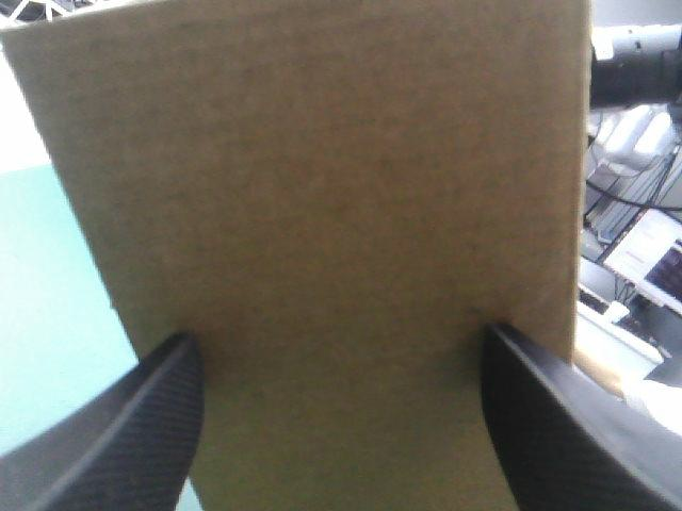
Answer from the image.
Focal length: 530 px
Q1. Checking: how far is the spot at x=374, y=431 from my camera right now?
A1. Maybe 13.1 centimeters.

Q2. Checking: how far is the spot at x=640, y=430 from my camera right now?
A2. Maybe 7.5 centimeters.

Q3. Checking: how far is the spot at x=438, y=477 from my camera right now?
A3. Maybe 13.7 centimeters.

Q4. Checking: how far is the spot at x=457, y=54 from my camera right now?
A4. Maybe 9.8 centimeters.

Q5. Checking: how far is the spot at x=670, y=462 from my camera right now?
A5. Maybe 6.7 centimeters.

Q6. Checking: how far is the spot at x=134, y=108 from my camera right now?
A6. Maybe 9.9 centimeters.

